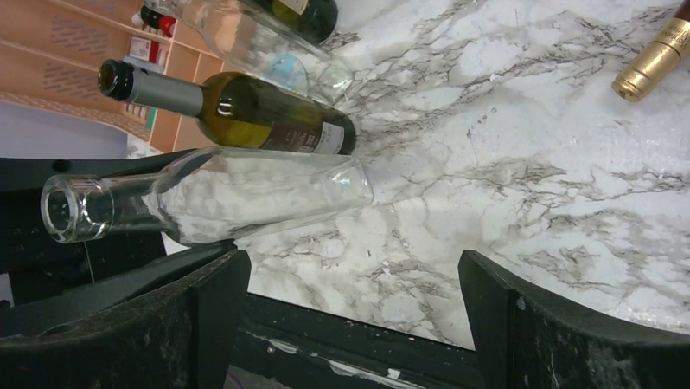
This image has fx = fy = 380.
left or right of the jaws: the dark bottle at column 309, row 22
From what I can see, left.
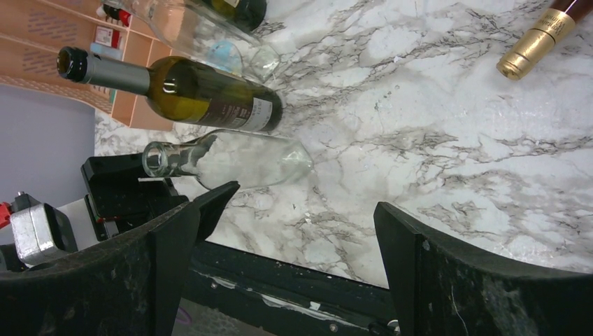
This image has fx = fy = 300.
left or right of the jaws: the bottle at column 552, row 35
From what I can see, right.
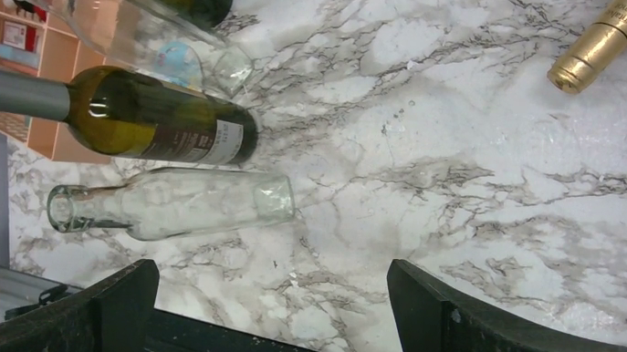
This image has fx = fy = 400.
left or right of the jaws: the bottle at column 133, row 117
From what I can see, left.
